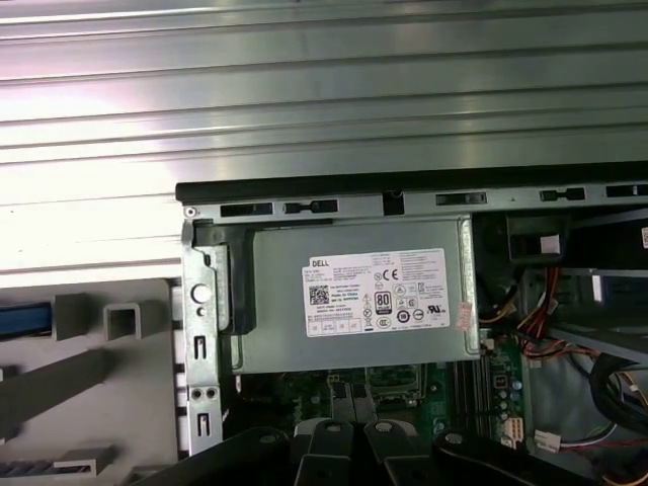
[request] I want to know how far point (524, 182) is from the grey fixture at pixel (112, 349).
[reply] 35.9 centimeters.
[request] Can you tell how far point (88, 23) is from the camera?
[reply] 38.1 centimeters.
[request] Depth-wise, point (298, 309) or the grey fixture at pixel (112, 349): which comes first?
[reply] Point (298, 309).
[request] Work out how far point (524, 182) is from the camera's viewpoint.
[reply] 20.9 centimeters.
